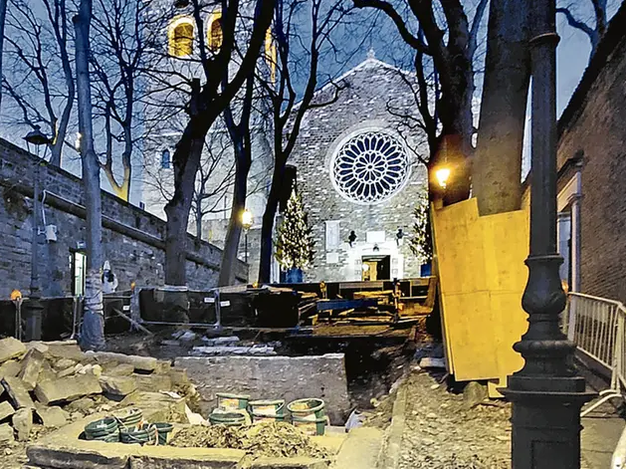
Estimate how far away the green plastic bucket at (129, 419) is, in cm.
541.4
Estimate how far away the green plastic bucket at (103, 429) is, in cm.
507.8
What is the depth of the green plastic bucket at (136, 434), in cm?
507.0
